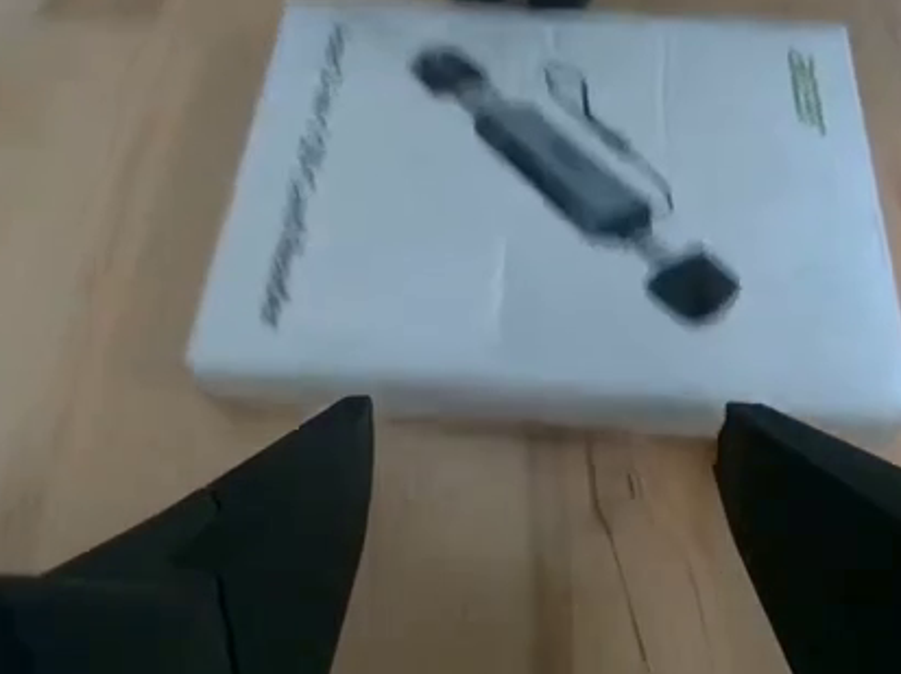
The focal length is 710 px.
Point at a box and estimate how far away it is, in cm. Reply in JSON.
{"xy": [553, 234], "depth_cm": 12.1}
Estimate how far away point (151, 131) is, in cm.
15.4
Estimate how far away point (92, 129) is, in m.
0.154
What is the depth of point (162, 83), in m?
0.160
